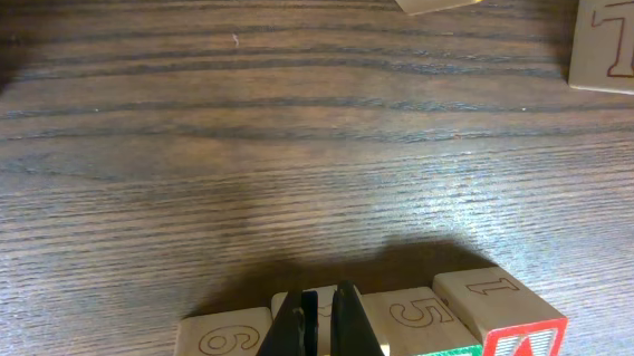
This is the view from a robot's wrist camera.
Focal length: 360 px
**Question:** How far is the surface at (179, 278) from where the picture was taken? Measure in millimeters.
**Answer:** 112

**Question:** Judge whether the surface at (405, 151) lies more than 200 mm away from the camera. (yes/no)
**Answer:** no

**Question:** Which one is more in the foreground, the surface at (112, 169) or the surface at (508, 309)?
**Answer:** surface at (112, 169)

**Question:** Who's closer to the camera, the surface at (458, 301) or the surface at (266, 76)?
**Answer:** surface at (266, 76)

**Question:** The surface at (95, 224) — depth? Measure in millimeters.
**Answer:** 101

